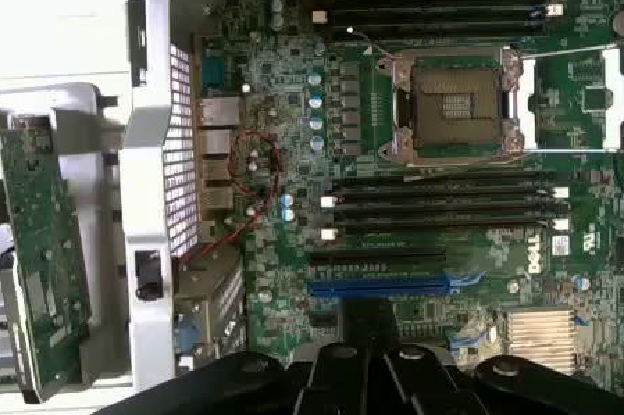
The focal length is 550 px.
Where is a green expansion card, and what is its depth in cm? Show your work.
Location: (43, 276)
Edges: (20, 118), (59, 387)
Apparent size = sqrt((59 - 20)^2 + (387 - 118)^2) = 272 px
Physical size: about 16.5 cm
Depth = focal length * physical size / apparent size = 550 * 16.5 / 272 = 33.4 cm
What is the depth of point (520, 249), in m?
0.363
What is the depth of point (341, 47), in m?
0.356
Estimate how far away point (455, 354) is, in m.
0.352
